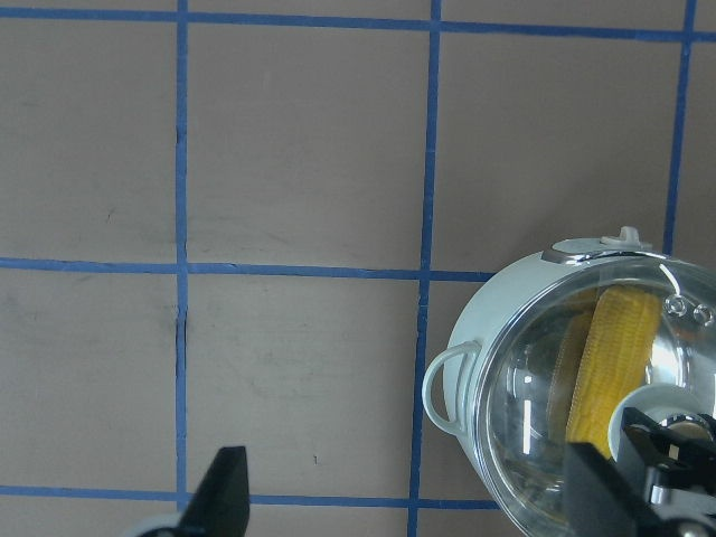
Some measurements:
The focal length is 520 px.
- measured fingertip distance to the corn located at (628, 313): 13.3 inches
